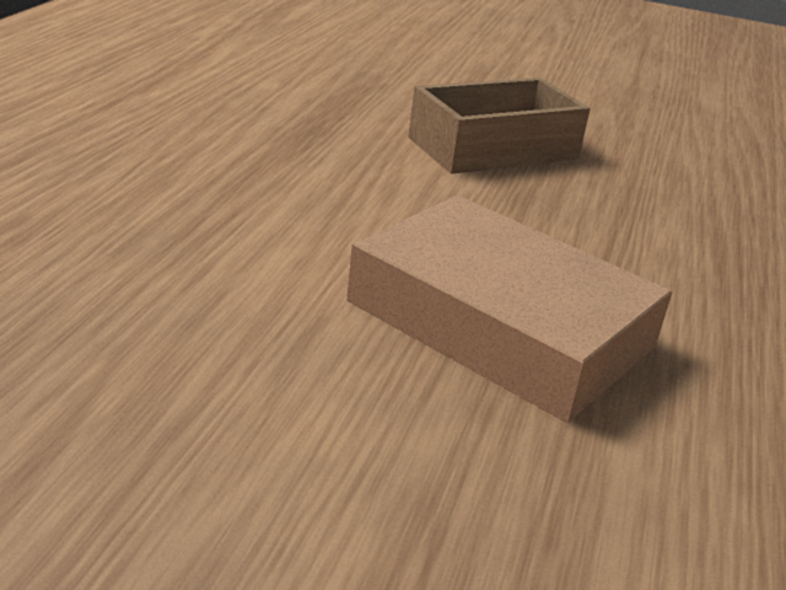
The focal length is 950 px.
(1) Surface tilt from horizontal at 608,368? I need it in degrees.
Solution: 90
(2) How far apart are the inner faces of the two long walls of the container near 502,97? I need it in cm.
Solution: 4.6
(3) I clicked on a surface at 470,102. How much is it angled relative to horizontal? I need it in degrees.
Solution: 90
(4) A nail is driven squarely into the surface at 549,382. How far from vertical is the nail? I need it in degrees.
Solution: 90
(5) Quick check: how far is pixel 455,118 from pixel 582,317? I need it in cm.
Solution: 20.1
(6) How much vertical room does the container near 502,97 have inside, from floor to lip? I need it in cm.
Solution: 2.9
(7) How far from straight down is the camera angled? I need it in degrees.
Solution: 58
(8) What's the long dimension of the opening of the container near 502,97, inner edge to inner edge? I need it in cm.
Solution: 8.5
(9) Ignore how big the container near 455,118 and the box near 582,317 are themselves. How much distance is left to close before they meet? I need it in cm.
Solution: 9.0
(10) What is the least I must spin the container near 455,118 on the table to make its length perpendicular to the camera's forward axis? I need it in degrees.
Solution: 27
